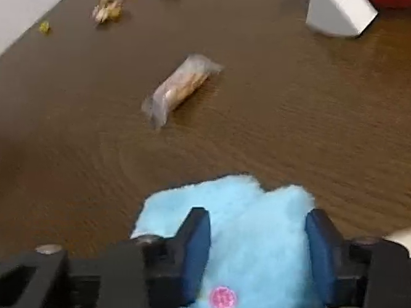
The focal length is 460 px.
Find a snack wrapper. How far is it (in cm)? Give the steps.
Pixel: (182, 87)
Opposite edges: (148, 117), (210, 58)
Apparent span = sqrt((210 - 148)**2 + (117 - 58)**2) = 86 px
Physical span ~ 5.7 cm
Depth = focal length * physical span / apparent span = 460 * 5.7 / 86 = 30.5 cm
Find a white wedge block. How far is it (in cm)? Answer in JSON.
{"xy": [336, 7], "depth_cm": 26.4}
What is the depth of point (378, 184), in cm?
19.4
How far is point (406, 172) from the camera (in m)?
0.193
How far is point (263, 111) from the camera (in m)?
0.260
